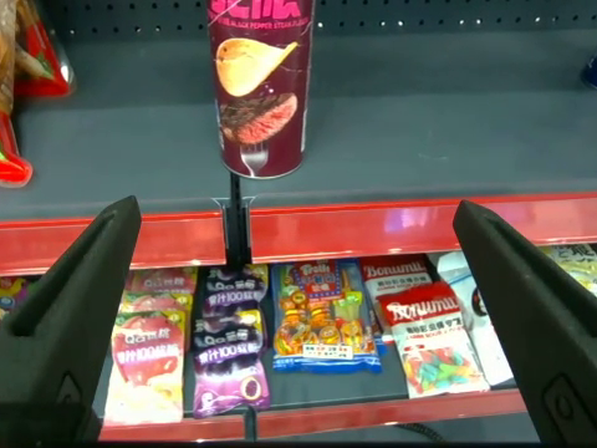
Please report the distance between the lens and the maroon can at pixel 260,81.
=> approx. 24.2 centimetres
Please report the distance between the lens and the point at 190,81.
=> approx. 39.1 centimetres
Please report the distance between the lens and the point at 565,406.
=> approx. 8.1 centimetres
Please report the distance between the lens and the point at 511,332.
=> approx. 10.0 centimetres
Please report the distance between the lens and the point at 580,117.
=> approx. 38.9 centimetres
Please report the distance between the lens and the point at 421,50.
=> approx. 45.6 centimetres
